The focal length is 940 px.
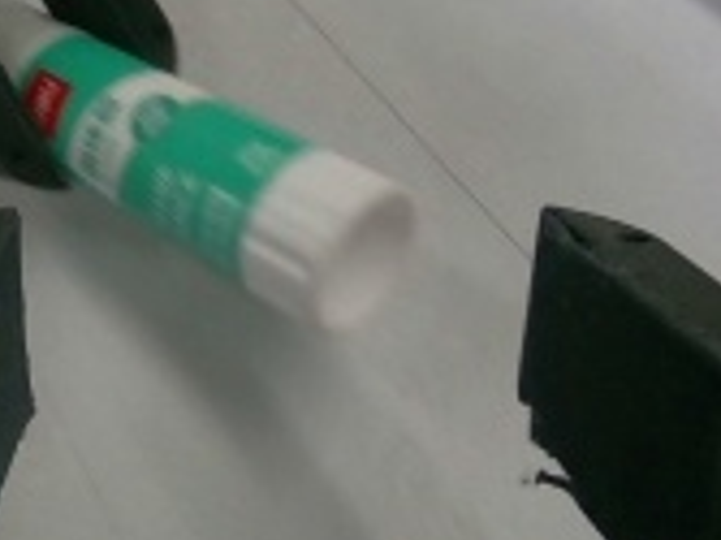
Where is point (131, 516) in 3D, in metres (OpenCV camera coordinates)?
(-0.039, 0.042, 0.158)

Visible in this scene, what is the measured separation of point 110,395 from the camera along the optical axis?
0.168m

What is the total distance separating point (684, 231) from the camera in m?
0.196

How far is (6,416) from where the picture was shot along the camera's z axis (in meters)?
0.084

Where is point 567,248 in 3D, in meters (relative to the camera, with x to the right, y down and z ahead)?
(0.019, -0.002, 0.094)

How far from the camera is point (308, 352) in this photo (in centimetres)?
17.6

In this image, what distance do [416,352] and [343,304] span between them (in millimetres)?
40

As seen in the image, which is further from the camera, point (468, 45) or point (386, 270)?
point (468, 45)

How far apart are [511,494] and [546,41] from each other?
10.5 centimetres

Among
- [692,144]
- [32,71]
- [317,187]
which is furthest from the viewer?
[692,144]

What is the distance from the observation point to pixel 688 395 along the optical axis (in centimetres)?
7.9

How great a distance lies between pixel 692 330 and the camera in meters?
0.080

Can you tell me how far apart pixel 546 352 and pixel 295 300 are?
0.162ft

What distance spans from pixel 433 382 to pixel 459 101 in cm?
6.7

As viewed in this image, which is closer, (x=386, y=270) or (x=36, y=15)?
(x=386, y=270)

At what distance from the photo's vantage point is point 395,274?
0.149 m

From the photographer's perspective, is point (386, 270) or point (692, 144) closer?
point (386, 270)

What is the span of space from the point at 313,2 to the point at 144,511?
126 mm

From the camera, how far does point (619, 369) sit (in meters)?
0.087

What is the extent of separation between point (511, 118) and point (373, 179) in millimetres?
77

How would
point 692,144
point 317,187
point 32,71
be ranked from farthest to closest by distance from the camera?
1. point 692,144
2. point 32,71
3. point 317,187

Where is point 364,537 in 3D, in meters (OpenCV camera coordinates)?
(0.000, 0.044, 0.161)

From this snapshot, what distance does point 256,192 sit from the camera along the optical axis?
0.138 meters
